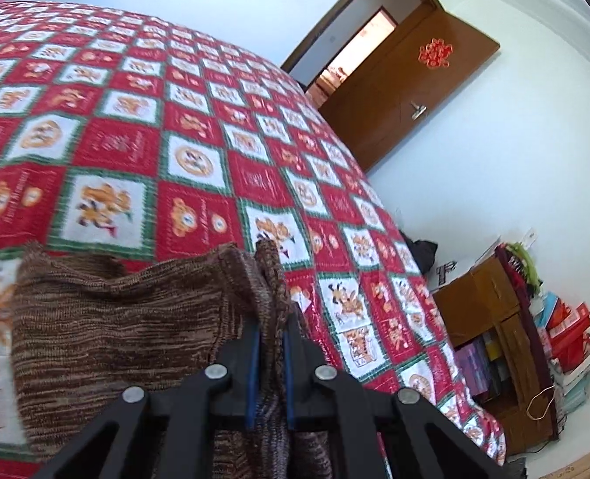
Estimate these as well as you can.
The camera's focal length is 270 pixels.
Question: How far does the camera sit from the surface at (77, 233), in inches? Digits only.
Answer: 6.1

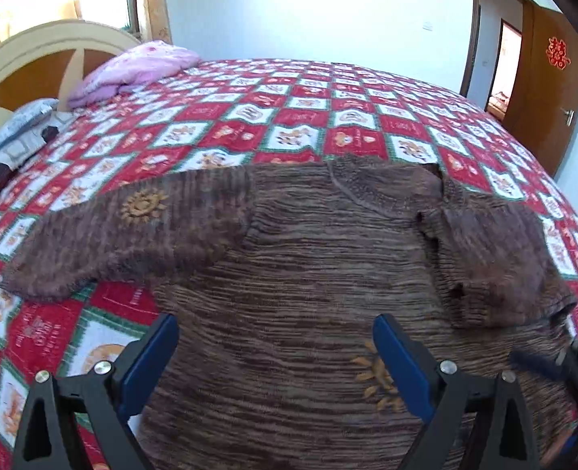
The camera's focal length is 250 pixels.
Question: How far does the camera sit from the surface at (294, 86), in inches? Digits only.
Answer: 21.2

